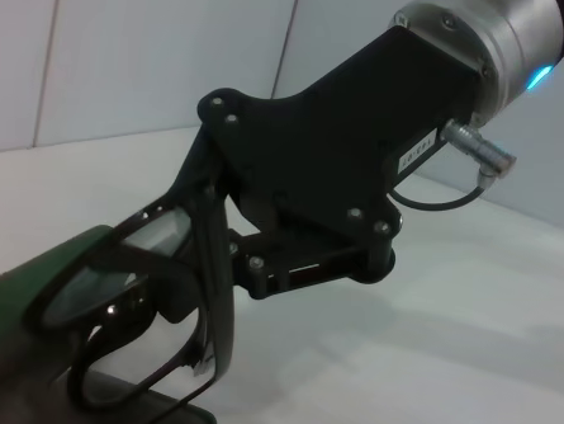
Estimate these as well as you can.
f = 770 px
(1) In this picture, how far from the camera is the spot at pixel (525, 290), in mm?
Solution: 600 millimeters.
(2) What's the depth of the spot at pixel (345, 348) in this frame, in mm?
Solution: Somewhere near 428 millimeters.
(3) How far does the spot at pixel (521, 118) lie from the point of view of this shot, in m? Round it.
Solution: About 0.81 meters.
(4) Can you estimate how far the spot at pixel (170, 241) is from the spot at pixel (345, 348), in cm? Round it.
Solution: Straight line: 21 centimeters.
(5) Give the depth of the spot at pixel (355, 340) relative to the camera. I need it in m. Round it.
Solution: Depth: 0.44 meters.
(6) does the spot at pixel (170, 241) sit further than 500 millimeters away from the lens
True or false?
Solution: False.
